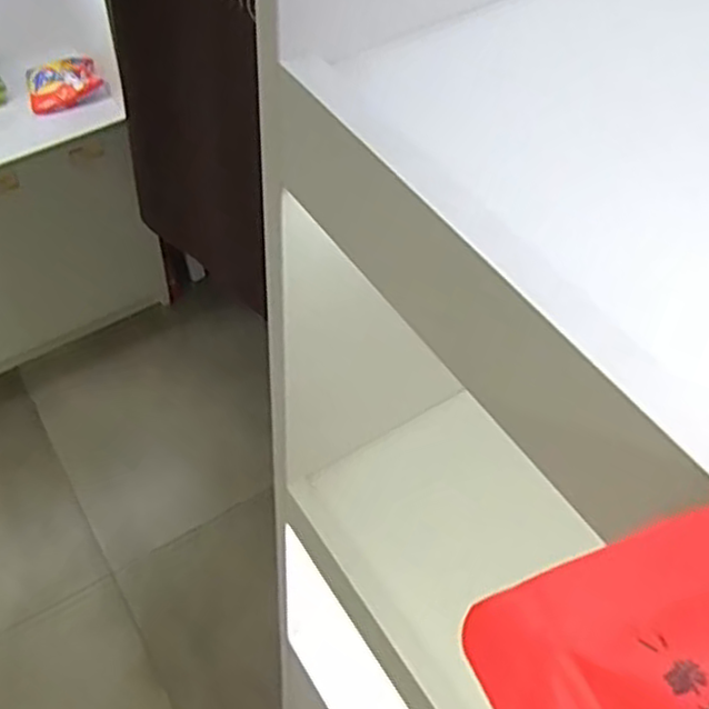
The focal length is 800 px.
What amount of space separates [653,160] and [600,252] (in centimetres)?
5.6

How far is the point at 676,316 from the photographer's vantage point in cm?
46.2

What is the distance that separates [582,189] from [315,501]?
0.33 m

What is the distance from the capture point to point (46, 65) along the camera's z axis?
1.39 metres

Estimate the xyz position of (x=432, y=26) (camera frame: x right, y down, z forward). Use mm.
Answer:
(36, -154, 376)

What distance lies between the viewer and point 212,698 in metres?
1.45

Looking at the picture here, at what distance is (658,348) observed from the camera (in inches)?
18.35

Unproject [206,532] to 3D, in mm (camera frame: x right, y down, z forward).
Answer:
(-301, 357, 1605)

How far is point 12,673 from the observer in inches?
59.07

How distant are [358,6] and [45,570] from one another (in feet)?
4.91

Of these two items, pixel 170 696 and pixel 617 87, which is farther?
pixel 170 696

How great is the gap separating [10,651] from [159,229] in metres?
0.89

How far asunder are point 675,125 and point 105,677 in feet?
4.71

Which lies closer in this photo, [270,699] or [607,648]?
[607,648]

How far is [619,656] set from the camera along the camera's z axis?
0.19 meters

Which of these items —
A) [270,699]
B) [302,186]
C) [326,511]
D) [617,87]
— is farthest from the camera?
[270,699]

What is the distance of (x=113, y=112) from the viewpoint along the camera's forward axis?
1.47 m

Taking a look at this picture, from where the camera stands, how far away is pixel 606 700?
189 millimetres

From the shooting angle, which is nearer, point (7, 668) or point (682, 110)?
point (682, 110)

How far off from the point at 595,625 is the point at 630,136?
0.31 meters

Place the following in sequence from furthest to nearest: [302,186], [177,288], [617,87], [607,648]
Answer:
[177,288] → [617,87] → [302,186] → [607,648]

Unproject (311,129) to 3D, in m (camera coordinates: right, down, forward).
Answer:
(-0.019, -0.095, 0.335)

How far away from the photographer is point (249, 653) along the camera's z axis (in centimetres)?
146.8
